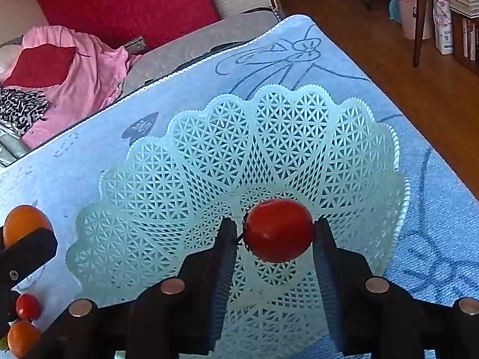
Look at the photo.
Q: If the arm reached for the image centre instead of the orange fruit at (24,219), which way would it need to shift to reach the orange fruit at (24,219), left or right?
A: left
Q: To slide the red fruit at (279,228) toward the orange fruit at (24,219), which way should I push it, left or right, from the camera's view?
A: left
